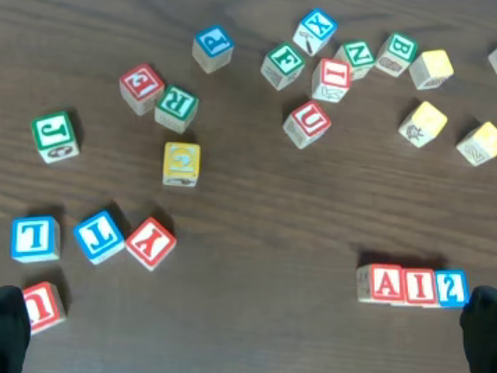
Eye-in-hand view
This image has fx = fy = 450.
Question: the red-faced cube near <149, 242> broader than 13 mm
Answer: yes

